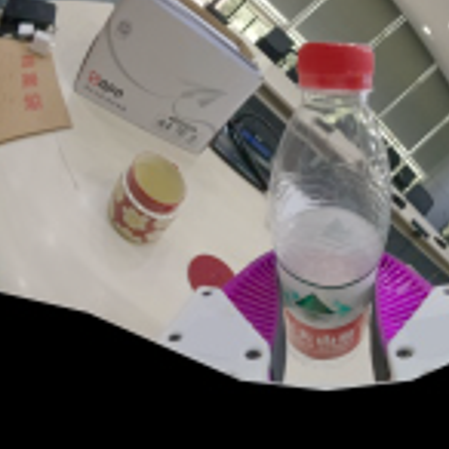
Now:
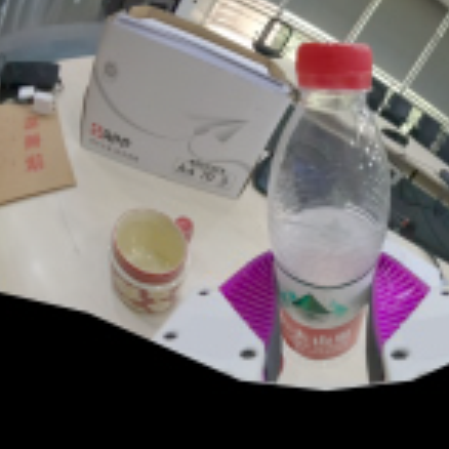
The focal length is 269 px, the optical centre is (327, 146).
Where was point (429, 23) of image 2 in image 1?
[378, 21]
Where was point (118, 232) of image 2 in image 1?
[135, 169]
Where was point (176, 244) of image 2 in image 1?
[177, 182]
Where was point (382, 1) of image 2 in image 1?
out of view
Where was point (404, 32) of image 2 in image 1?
[352, 24]
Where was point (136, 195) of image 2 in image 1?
[122, 141]
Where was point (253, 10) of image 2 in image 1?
out of view
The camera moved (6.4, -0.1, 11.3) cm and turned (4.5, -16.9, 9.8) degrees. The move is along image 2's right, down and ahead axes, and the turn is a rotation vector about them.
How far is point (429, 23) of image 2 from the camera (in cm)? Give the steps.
Match in image 1: (378, 21)
Lens distortion: too large to triangulate
Depth by eye ≈ 452.7 cm
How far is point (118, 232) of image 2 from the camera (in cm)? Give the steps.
Match in image 1: (135, 169)
Lens distortion: too large to triangulate
Depth by eye ≈ 17.8 cm
